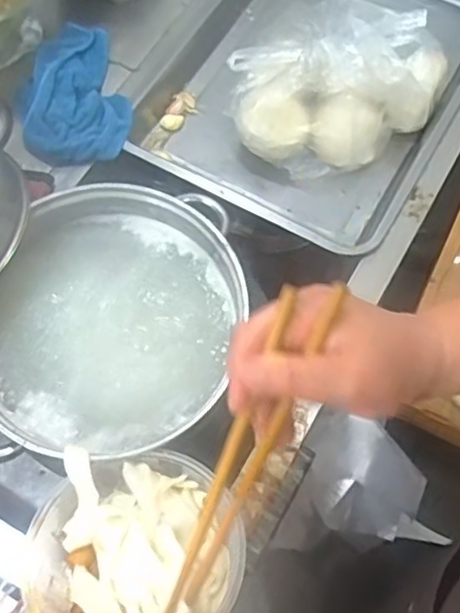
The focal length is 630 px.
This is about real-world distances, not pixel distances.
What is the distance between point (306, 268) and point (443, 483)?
67.3 cm

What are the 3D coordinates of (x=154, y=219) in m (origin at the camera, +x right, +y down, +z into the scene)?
(-0.080, -0.091, 0.664)

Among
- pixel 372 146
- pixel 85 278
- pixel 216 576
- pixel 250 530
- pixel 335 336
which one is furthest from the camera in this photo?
pixel 372 146

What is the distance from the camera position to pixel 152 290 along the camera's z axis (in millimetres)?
637

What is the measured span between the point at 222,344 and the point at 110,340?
111mm

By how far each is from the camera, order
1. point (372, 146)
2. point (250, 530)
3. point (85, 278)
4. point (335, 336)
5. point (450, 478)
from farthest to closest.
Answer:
point (450, 478) → point (372, 146) → point (85, 278) → point (250, 530) → point (335, 336)

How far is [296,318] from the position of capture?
1.164ft

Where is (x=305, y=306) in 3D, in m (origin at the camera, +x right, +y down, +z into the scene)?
(0.042, 0.000, 0.357)

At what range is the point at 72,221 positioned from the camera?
673 mm

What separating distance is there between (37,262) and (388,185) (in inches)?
17.24

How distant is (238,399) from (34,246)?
0.391 metres

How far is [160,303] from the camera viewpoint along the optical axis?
634mm

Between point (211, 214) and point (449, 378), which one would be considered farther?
point (211, 214)

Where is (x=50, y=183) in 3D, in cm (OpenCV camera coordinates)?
(-20.7, -14.2, 72.1)

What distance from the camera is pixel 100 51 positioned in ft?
2.650

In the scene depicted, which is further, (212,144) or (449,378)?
(212,144)

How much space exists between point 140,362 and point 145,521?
16.2 cm

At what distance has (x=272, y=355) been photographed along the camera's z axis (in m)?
0.350

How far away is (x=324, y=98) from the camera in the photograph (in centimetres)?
71.9

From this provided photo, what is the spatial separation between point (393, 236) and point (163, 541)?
41.6cm

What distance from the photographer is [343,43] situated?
2.286 feet

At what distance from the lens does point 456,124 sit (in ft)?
2.672

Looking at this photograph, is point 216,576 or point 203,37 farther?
point 203,37
